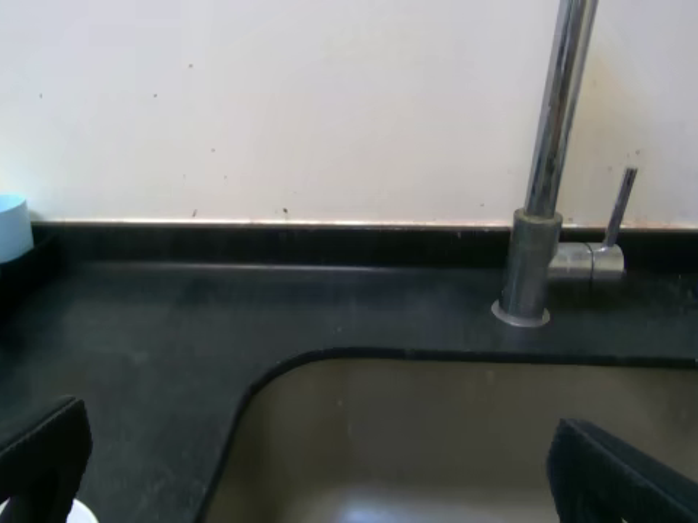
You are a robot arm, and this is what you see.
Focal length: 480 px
(1) From the camera, how far is the spot at (272, 375)?
Solution: 35.9 cm.
(2) Calculate the distance from the spot at (330, 397) to the spot at (460, 368).
Solution: 10.5 cm.
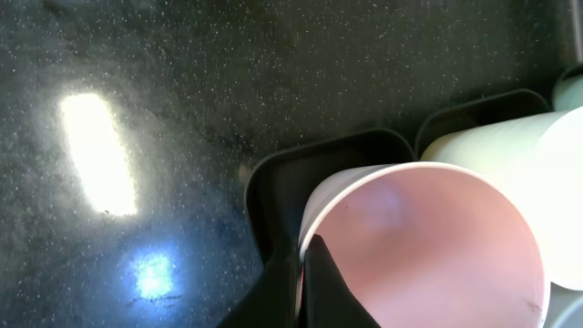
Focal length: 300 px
(3) From the camera, how far is the spot at (56, 236)?
Solution: 15.3 cm.
(4) Calculate the distance from the spot at (164, 251) to the spot at (146, 182).
Solution: 4.0 cm.
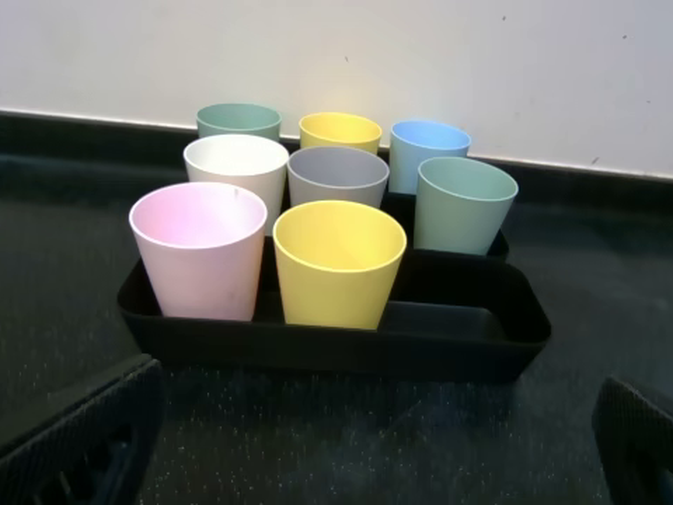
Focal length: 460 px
(5) From the camera, how far is the spot at (359, 476)?
Solution: 22.8 cm.
(6) Calculate the distance from the spot at (344, 305) to the spot at (119, 425).
Solution: 16.5 cm.
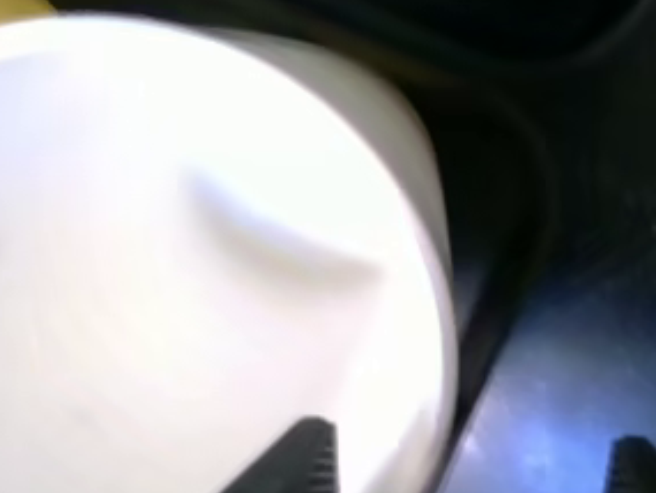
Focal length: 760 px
(7) From the camera, how far is the spot at (443, 31)?
Solution: 15.5 cm.
(8) Calculate the distance from the spot at (486, 54) to the spot at (275, 484).
Solution: 10.7 cm.
